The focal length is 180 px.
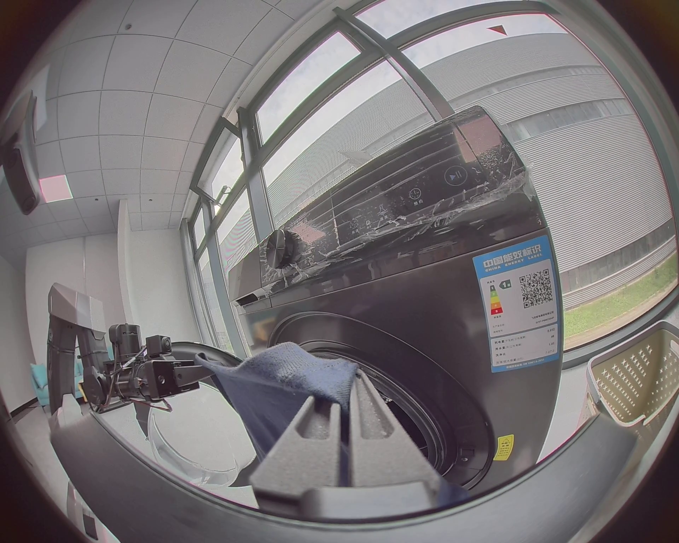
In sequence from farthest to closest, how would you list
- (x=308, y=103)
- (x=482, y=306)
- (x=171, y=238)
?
(x=171, y=238) > (x=308, y=103) > (x=482, y=306)

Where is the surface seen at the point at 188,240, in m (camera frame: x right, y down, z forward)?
(-2.835, -0.587, 2.831)

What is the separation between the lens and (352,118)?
38.27 inches

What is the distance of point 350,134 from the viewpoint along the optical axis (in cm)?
99.6

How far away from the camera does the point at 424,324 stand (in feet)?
0.533

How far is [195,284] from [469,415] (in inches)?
146.20

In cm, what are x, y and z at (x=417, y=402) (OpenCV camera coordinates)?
(9.4, 15.8, 18.3)

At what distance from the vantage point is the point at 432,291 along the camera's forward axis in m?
0.154

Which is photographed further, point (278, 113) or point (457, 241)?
point (278, 113)

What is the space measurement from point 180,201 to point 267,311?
11.279 feet

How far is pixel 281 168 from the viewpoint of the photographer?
139.7 centimetres

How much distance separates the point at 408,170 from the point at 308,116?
153.9 cm

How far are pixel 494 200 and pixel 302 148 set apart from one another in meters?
1.495

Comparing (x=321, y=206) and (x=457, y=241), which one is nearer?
(x=457, y=241)

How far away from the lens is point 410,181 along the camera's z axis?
0.149m

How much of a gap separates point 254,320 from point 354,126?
1220 mm

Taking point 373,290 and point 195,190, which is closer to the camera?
point 373,290

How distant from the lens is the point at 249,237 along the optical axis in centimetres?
179.8

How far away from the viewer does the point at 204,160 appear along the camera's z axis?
1.747 m

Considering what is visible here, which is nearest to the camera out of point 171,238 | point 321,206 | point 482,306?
point 482,306

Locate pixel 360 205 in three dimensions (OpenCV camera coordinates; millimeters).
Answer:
(22, -68, 183)

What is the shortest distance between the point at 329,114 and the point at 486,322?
1511 mm

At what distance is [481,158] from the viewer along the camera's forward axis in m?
0.108
